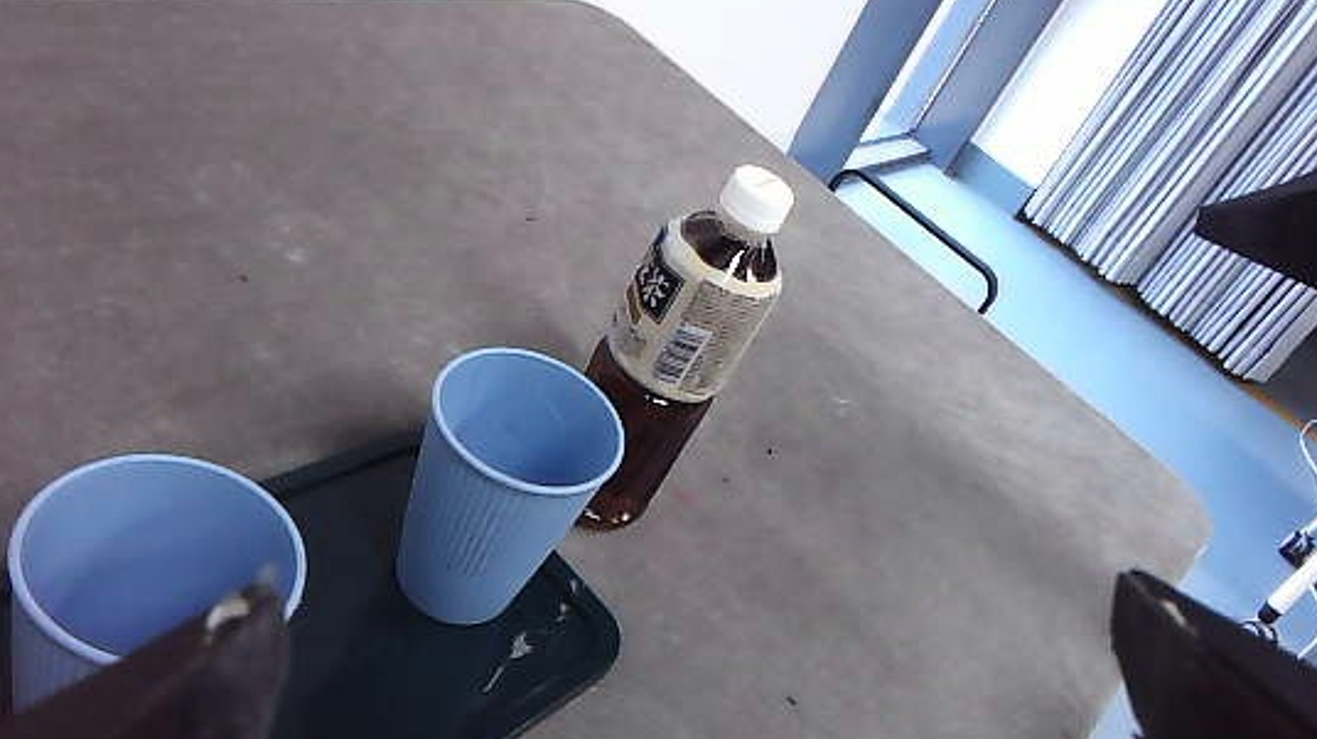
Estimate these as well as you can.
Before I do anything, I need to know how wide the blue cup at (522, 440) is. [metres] 0.072
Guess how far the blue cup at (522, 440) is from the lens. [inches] 20.2
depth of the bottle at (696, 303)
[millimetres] 514
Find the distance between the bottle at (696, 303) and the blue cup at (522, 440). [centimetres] 10.2
